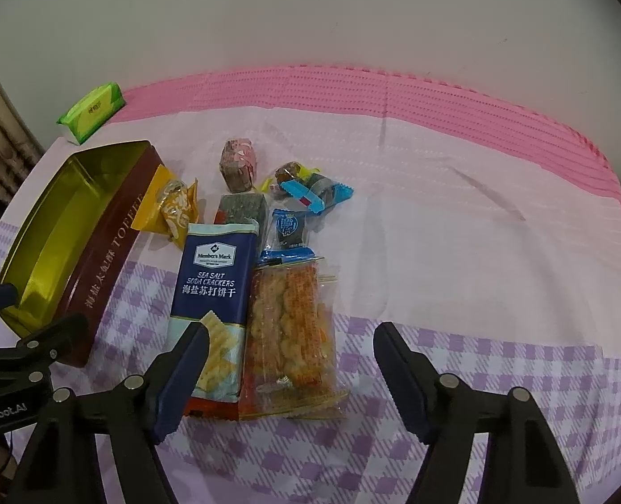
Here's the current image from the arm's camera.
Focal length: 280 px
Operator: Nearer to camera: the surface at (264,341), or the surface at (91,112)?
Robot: The surface at (264,341)
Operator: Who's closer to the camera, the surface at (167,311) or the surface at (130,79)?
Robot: The surface at (167,311)
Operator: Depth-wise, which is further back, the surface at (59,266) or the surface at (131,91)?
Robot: The surface at (131,91)
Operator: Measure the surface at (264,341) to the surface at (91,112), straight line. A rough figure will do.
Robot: 54 centimeters
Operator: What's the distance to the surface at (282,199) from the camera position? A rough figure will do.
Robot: 23 centimeters
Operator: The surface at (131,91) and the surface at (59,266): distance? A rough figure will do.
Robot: 46 centimeters
